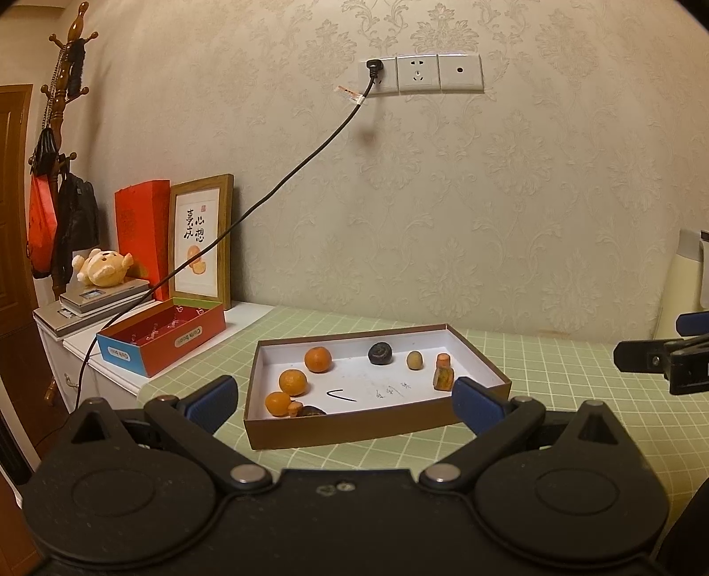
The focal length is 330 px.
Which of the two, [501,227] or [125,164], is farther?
[125,164]

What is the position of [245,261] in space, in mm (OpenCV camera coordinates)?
(-272, -105, 847)

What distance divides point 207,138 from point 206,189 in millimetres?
168

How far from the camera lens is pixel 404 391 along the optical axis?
444 mm

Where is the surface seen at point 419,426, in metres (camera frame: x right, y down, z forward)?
(0.085, 0.147, 0.361)

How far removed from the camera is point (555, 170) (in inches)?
19.90

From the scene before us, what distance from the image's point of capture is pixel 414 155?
0.609 m

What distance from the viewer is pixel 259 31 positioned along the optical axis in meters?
0.638

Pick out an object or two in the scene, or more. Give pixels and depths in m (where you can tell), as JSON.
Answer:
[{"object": "plush toy", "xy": [103, 265], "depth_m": 0.792}, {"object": "shallow brown box", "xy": [354, 427], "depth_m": 0.346}, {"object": "dark round fruit", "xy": [379, 353], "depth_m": 0.520}, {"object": "black cable", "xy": [265, 199]}, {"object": "open red box", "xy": [163, 341], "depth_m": 0.512}, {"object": "small tan fruit", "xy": [414, 360], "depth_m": 0.496}]

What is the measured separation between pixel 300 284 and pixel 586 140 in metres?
0.727

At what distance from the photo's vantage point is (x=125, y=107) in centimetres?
91.2

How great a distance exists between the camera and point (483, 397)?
11.1 centimetres

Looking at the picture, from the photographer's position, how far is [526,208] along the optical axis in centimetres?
55.2

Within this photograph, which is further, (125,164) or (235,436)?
(125,164)

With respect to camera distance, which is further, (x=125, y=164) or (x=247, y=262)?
(x=125, y=164)

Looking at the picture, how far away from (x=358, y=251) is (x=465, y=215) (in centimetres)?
24.4

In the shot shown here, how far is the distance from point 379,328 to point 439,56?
58.4 centimetres

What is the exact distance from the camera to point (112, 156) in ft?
3.297
